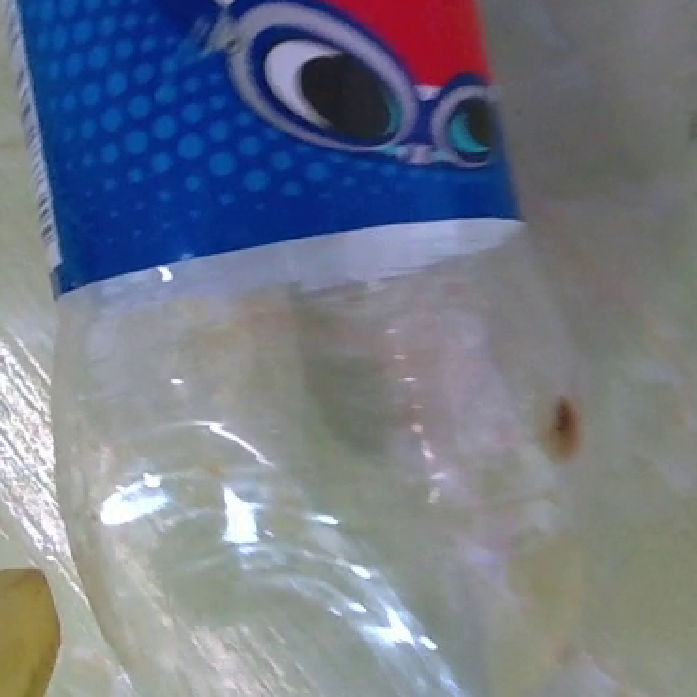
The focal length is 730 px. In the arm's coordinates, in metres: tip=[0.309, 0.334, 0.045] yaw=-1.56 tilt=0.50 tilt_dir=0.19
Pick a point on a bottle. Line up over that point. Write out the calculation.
Bottle: pixel (316, 402)
Going straight down, the gripper lands at: (391, 597)
Error right in the image ≈ -0.004 m
Error up in the image ≈ 0.026 m
Image right, in the arm's axes = (cos(yaw), sin(yaw)) = (cos(-1.56), sin(-1.56)) = (0.011, -1.000)
Image up, in the arm's axes = (-sin(yaw), cos(yaw)) = (1.000, 0.011)
Move = error right × image right + error up × image up = -0.004 × (0.011, -1.000) + 0.026 × (1.000, 0.011) = (0.026, 0.004) m
Goal = tip + move = (0.309, 0.334) + (0.026, 0.004) = (0.335, 0.338) m
Distance to move = √(0.026² + 0.004²) = 0.026 m
Already lined up (within 0.02 m)? 0.026 ≥ 0.02, so no
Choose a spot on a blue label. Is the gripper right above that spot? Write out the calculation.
Blue label: pixel (248, 55)
Going straight down, the gripper lands at: (391, 597)
Error right in the image ≈ -0.008 m
Error up in the image ≈ 0.058 m
Image right, in the arm's axes = (cos(yaw), sin(yaw)) = (cos(-1.56), sin(-1.56)) = (0.011, -1.000)
Image up, in the arm's axes = (-sin(yaw), cos(yaw)) = (1.000, 0.011)
Move = error right × image right + error up × image up = -0.008 × (0.011, -1.000) + 0.058 × (1.000, 0.011) = (0.058, 0.009) m
Goal = tip + move = (0.309, 0.334) + (0.058, 0.009) = (0.367, 0.343) m
Distance to move = √(0.058² + 0.009²) = 0.059 m
Lined up (within 0.02 m)? 0.059 ≥ 0.02, so no
